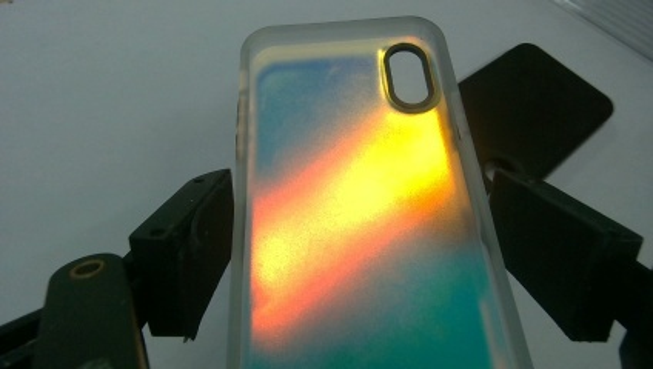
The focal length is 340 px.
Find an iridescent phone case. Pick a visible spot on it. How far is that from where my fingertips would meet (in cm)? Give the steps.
Where the fingertips would meet: pixel (356, 190), depth: about 11.2 cm
Iridescent phone case: pixel (362, 223), depth: about 8.7 cm
Ahead = object depth - fingertip depth = 8.7 - 11.2 = -2.5 cm
Right of the fingertips: about -0.1 cm
Down from the fingertips: about 0.8 cm
Total distance = sqrt(ahead^2 + right^2 + down^2) = sqrt((-2.5)^2 + (-0.1)^2 + 0.8^2) = 2.6 cm
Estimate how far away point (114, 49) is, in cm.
21.7
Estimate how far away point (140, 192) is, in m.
0.173
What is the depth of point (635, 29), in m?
0.269
